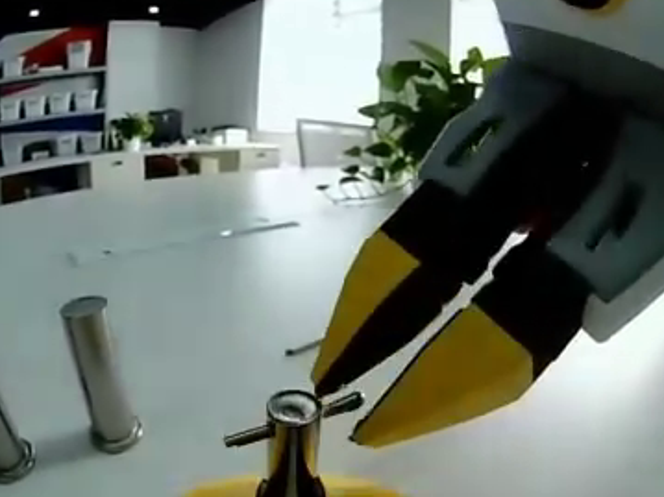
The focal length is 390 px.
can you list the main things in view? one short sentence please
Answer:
there's a gripper with yellow tips, some upright metal cylinders, thin metal rods, a leafy green plant, a chair and shelves with white bins.
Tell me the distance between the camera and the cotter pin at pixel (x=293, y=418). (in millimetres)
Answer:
87
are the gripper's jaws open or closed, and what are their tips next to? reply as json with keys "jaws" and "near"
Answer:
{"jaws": "open", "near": "the end of a thin metal pin"}
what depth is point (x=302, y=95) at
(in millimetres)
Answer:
3878
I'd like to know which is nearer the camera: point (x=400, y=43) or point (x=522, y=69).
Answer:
point (x=522, y=69)
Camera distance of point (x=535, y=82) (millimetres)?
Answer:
109
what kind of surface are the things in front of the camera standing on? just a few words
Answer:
a white tabletop
